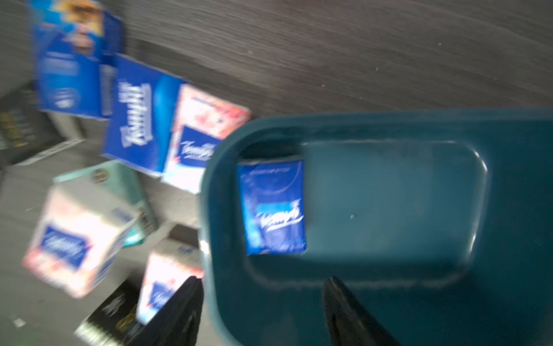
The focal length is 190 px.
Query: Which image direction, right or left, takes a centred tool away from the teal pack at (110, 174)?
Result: right
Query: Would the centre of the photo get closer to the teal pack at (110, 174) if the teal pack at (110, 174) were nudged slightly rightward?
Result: yes
